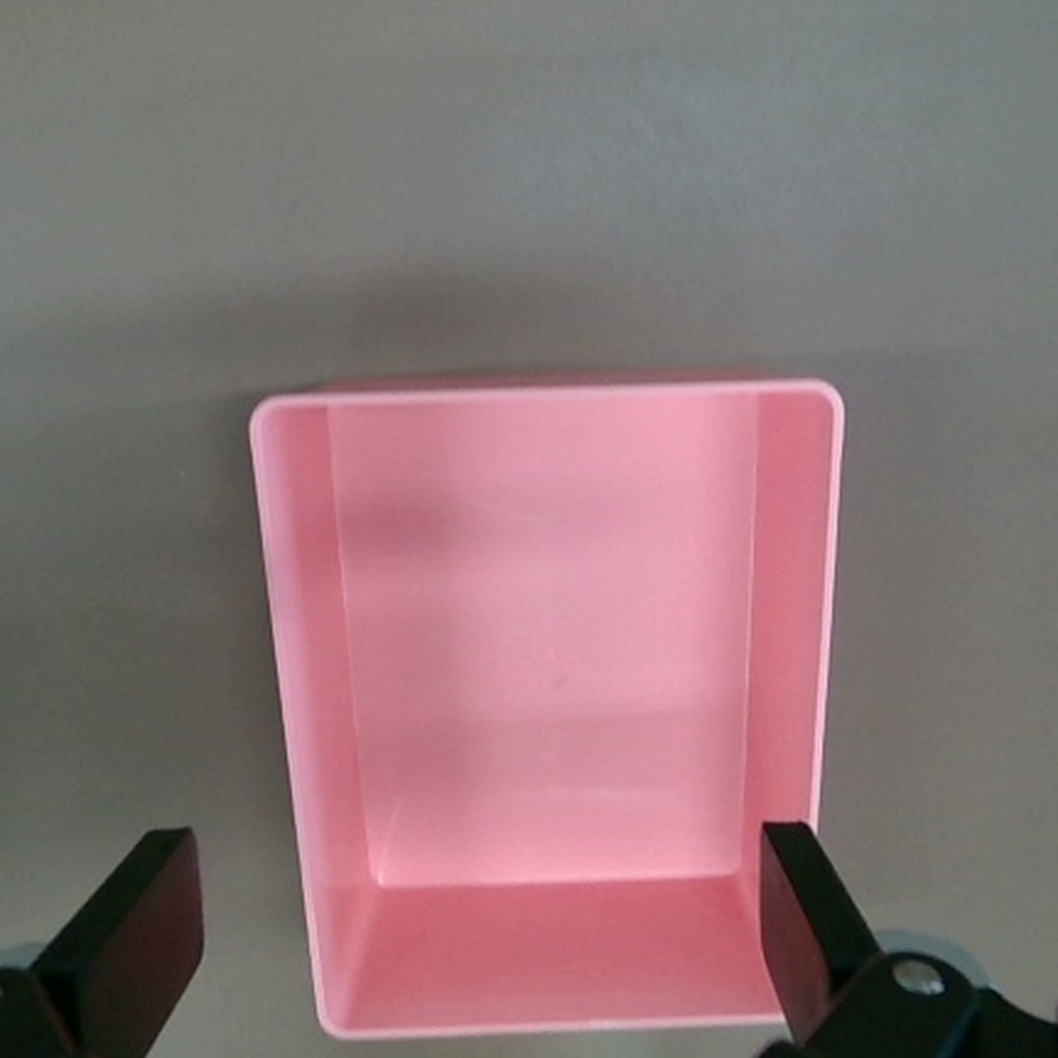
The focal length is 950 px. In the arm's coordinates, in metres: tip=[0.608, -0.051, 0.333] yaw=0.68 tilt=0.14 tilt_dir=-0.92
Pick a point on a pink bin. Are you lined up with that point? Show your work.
Pink bin: pixel (551, 595)
Going straight down, the gripper lands at: (517, 444)
Error right in the image ≈ 0.017 m
Error up in the image ≈ -0.083 m
Image right, in the arm's axes = (cos(yaw), sin(yaw)) = (cos(0.68), sin(0.68)) = (0.778, 0.629)
Image up, in the arm's axes = (-sin(yaw), cos(yaw)) = (-0.629, 0.778)
Move = error right * image right + error up * image up = 0.017 * (0.778, 0.629) + (-0.083) * (-0.629, 0.778) = (0.065, -0.054) m
Target = tip + move = (0.608, -0.051) + (0.065, -0.054) = (0.673, -0.105) m
Length of the move = sqrt(0.065^2 + (-0.054)^2) = 0.085 m
Lined up (within 0.02 m)? 0.085 >= 0.02, so no
